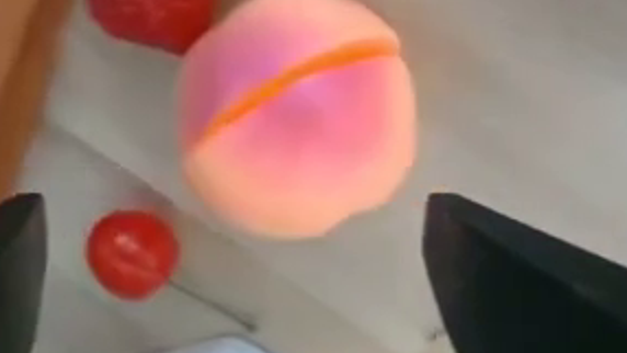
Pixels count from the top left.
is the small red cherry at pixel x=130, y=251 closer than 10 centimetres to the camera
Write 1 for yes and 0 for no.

0

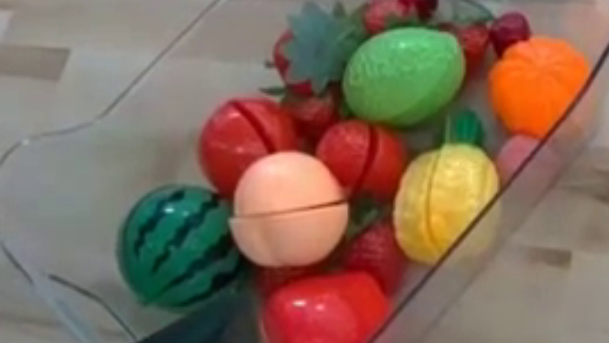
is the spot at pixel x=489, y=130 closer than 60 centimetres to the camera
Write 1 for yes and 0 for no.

1

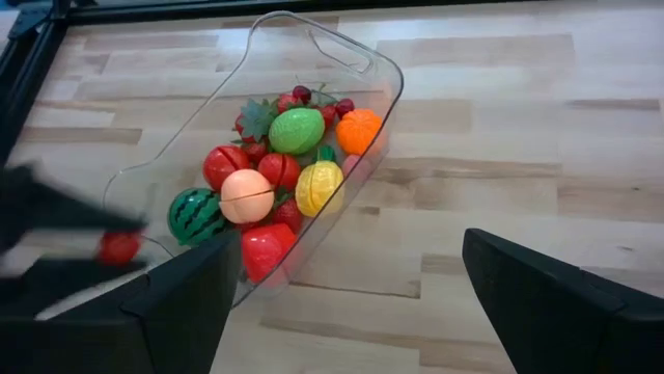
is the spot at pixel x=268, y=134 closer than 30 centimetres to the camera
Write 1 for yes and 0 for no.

0

